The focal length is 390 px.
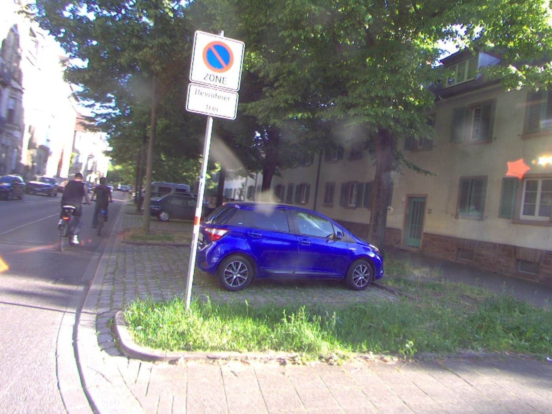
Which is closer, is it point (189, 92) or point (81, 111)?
point (189, 92)

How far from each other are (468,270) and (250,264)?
970 centimetres

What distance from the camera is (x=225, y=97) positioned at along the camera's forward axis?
4.83 meters

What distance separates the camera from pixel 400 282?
28.0 feet

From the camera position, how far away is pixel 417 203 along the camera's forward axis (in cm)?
1728

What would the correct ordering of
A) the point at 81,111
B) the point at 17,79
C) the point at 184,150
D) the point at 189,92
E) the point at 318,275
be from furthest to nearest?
1. the point at 17,79
2. the point at 184,150
3. the point at 81,111
4. the point at 318,275
5. the point at 189,92

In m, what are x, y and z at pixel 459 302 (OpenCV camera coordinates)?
(3.55, 1.79, 7.26)

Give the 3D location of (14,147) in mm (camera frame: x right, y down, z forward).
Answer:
(-23839, -5234, 38057)

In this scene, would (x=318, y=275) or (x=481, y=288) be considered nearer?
(x=318, y=275)

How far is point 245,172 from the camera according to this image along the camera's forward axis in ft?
73.3

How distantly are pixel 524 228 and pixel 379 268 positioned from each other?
738 cm

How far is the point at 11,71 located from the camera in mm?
34097

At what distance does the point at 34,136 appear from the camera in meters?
46.8

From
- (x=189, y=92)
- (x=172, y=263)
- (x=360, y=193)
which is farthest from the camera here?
(x=360, y=193)

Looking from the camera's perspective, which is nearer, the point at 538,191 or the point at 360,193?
the point at 538,191

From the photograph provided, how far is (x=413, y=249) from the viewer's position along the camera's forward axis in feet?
56.0

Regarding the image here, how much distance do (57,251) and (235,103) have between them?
258 inches

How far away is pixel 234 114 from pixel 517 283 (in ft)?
35.8

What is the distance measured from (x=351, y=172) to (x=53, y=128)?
44642mm

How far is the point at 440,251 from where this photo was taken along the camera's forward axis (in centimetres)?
1523

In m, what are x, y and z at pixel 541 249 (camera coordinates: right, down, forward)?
(8.23, 1.26, 11.41)

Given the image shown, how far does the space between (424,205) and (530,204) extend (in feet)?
15.4

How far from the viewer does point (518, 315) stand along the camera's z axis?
6541mm
